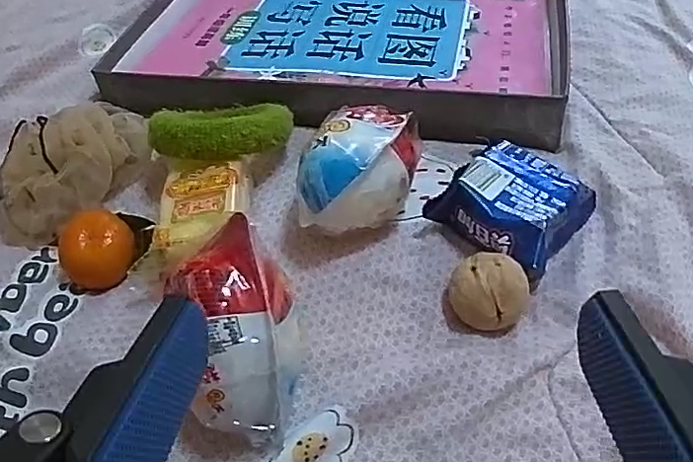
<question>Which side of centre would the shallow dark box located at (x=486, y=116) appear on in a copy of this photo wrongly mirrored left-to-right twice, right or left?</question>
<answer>right</answer>
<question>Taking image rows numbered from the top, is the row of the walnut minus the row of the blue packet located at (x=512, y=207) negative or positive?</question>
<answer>positive</answer>
